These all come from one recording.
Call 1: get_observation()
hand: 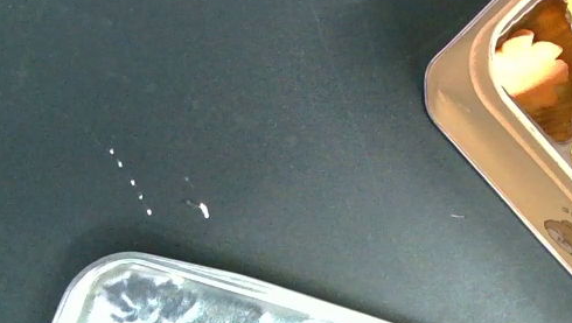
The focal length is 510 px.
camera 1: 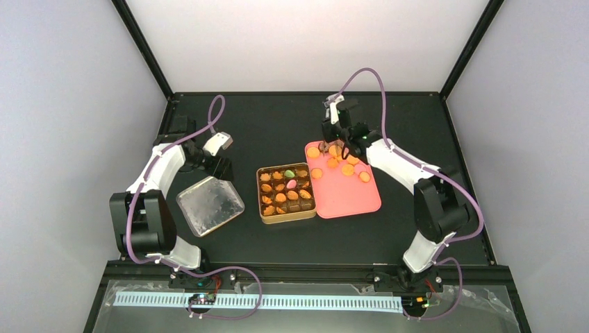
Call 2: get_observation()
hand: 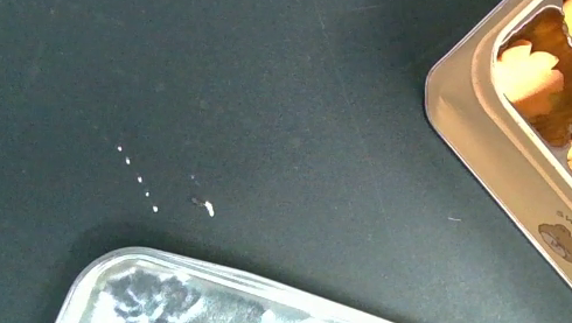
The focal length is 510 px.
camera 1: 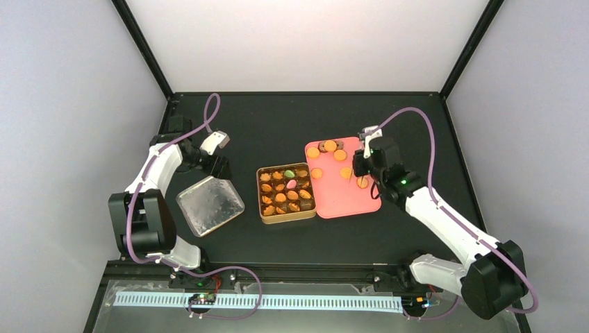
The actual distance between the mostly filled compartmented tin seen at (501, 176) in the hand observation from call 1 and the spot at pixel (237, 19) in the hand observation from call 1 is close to 12.4 centimeters.
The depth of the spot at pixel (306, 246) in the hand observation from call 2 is 20.9 centimeters.
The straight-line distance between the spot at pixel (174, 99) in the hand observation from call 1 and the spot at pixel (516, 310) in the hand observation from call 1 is 17.0 centimeters.
